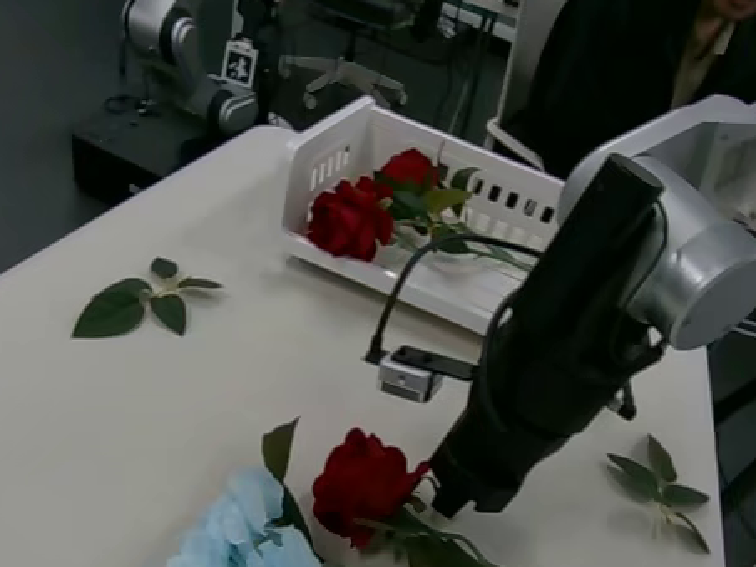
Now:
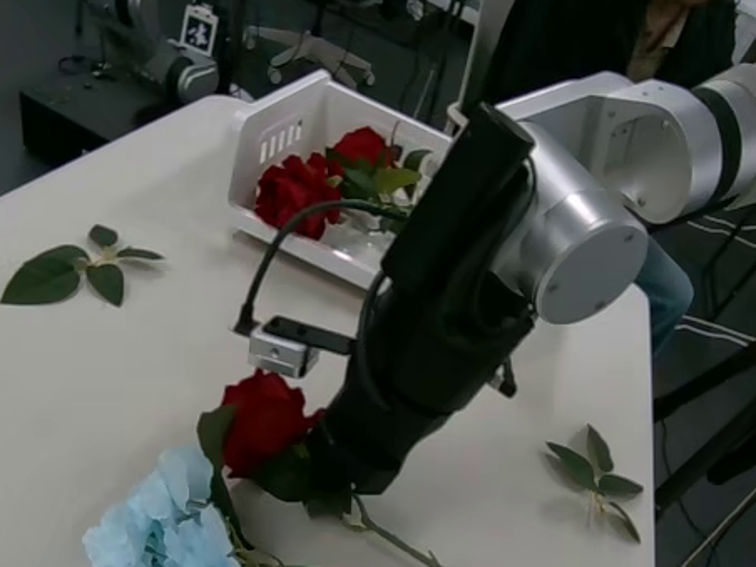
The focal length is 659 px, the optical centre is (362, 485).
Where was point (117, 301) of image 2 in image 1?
[180, 330]
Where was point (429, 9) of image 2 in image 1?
[459, 27]
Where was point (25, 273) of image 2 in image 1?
[95, 306]
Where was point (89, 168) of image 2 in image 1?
[147, 203]
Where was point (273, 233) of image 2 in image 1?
[327, 257]
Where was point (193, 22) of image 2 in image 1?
[233, 56]
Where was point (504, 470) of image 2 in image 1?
[566, 483]
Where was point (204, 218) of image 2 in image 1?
[258, 245]
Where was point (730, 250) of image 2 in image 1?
out of view
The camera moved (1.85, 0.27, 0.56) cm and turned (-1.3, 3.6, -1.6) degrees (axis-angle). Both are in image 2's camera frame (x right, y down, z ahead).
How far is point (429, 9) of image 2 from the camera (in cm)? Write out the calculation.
In image 1: (459, 27)
Lens distortion: too large to triangulate
Estimated depth ≈ 371.0 cm
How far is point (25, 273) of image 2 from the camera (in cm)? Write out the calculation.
In image 1: (95, 306)
Lens distortion: small
With the camera's turn undone = (95, 306) rotated by (1.3, -3.6, 1.6) degrees = (49, 276)
Shift in x = 49 - 25 = 24 px
Pixels from centre = 49 - 362 = -313 px
Depth = (focal length * move right - pixels from centre * move ahead) / shift = (659 * 1.85 - (-313) * 0.56) / 24 = (1219.15 - (-175.28)) / 24 = 1394.43 / 24 = 58.1 cm
